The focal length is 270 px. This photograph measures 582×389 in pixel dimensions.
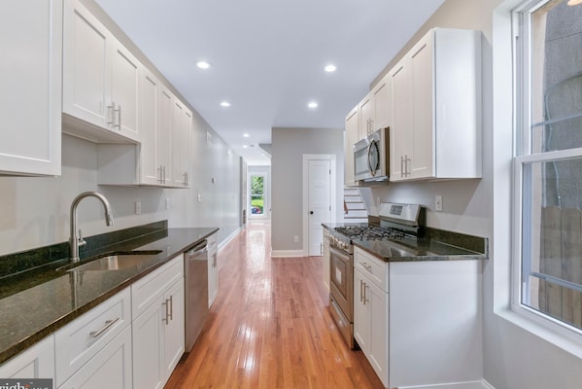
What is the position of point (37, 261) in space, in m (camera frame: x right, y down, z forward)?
(-1.41, 0.37, 1.52)

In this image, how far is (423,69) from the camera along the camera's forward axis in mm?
1752

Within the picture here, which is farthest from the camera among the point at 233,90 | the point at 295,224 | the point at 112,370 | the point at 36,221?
the point at 295,224

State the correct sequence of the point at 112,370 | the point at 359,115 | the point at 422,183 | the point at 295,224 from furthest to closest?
the point at 295,224
the point at 359,115
the point at 422,183
the point at 112,370

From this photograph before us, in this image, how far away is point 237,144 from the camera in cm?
745

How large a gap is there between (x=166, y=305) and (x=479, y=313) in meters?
1.99

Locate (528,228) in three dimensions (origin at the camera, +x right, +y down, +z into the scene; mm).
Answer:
(1393, 197, 1541)

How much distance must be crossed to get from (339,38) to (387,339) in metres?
2.41

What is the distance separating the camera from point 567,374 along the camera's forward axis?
119 cm

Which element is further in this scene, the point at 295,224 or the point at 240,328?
the point at 295,224

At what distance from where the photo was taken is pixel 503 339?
1.51m

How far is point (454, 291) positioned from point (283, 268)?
10.8 ft

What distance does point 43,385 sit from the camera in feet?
2.73

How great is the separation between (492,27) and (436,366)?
208cm

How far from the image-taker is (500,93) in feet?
5.21

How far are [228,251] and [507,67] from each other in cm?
559

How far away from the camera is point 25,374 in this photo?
0.78 metres

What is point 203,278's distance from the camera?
97.7 inches

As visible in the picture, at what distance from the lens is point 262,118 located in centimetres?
487

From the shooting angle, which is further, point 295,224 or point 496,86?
point 295,224

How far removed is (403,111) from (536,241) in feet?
3.84

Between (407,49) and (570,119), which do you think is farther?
(407,49)

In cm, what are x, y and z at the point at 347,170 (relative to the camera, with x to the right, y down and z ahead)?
(73, -31, 344)
